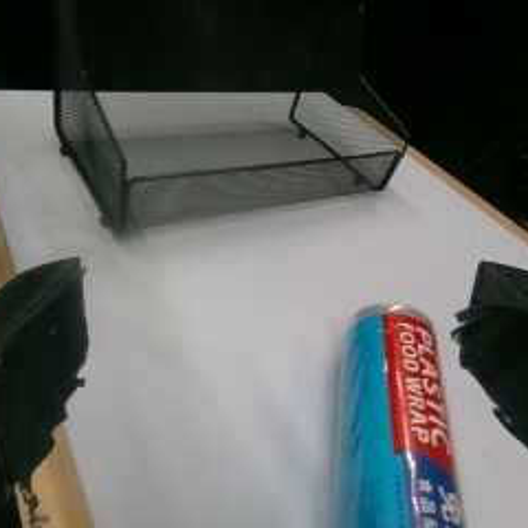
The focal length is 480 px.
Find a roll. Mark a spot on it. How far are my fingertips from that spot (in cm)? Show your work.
Where the fingertips would meet: at (263, 291), depth ≈ 11.2 cm
Roll: at (399, 419), depth ≈ 24.1 cm
Forward = object depth − fingertip depth = 24.1 − 11.2 = 12.9 cm
Right of the fingertips ≈ 7.9 cm
Down from the fingertips ≈ 7.2 cm
Total distance = √(forward² + right² + down²) = √(12.9² + 7.9² + 7.2²) = 16.8 cm
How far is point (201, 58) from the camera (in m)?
0.492
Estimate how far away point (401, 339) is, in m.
0.284
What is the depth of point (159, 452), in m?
0.260
